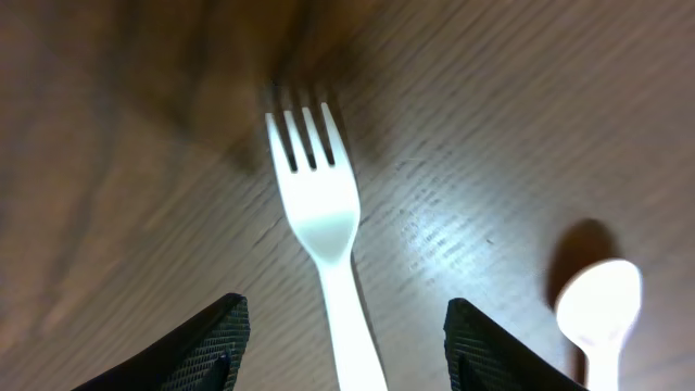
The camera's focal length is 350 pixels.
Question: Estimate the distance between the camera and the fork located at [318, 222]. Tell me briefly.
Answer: Looks like 12.2 cm.

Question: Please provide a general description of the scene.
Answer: A pale fork lies on a dark brown surface with a wood-like grain and patches of reflected light. Part of a pale spoon is visible at the lower right. The black, ridged fingers of a gripper extend into view from the bottom edge, on either side of the fork's handle.

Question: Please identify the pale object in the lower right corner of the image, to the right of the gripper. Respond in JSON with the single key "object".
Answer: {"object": "spoon"}

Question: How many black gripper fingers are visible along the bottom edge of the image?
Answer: Two black gripper fingers are visible.

